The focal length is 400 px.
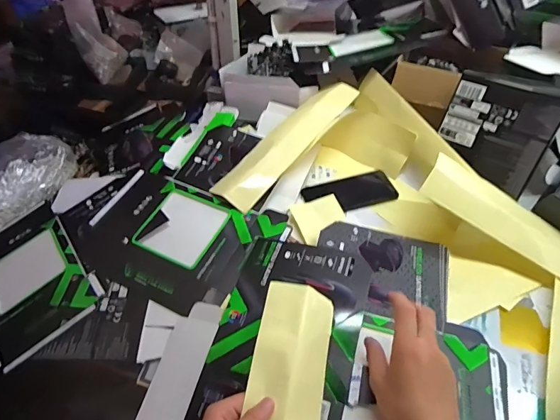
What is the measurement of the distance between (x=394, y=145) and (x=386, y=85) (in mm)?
119

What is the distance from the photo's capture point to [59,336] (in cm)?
55.2

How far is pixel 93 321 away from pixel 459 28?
0.804 m

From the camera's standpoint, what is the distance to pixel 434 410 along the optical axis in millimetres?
390

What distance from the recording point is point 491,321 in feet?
1.911

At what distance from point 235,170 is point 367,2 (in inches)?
25.26

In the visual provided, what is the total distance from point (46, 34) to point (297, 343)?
37.08 inches

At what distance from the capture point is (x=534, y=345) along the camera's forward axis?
1.819 ft

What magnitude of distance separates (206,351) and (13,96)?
95.8cm

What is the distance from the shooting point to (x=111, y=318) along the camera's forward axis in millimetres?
569

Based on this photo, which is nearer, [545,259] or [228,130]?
[545,259]

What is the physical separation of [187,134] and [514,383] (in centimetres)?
68.6

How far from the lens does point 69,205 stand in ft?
2.426

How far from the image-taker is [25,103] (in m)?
1.016

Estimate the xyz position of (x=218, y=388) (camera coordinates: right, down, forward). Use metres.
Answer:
(-0.076, 0.219, 0.488)

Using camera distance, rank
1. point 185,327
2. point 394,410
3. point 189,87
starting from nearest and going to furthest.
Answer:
1. point 394,410
2. point 185,327
3. point 189,87

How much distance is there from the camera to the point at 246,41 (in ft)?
3.315

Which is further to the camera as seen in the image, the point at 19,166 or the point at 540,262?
the point at 19,166

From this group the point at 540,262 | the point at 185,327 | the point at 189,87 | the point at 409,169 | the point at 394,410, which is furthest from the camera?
the point at 189,87

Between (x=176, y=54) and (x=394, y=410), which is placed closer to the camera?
(x=394, y=410)

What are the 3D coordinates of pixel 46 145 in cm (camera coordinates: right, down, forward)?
(-49.1, -13.5, 81.0)

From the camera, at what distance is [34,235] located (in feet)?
2.276

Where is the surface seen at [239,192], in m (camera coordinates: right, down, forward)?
(-0.070, -0.030, 0.685)
